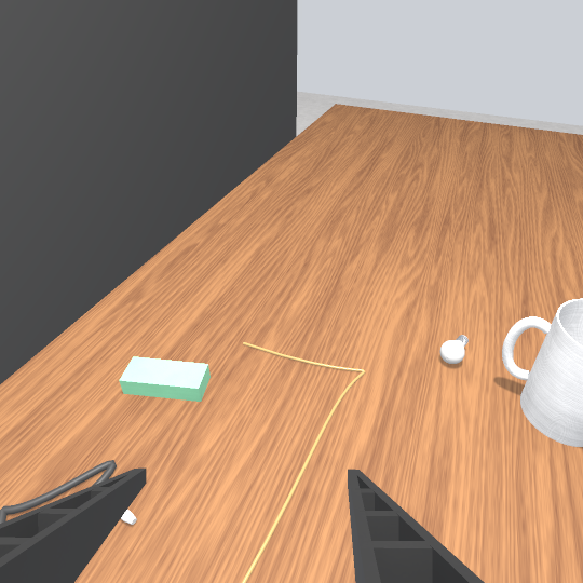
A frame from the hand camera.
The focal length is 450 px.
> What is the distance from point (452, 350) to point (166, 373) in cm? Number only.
29
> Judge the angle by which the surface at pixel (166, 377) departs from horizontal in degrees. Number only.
0
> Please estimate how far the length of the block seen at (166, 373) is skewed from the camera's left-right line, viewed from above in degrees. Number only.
8
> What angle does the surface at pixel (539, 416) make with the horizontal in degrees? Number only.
88
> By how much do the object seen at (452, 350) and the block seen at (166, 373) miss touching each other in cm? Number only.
24
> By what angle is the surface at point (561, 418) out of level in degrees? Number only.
88
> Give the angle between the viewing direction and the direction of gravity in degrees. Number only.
53
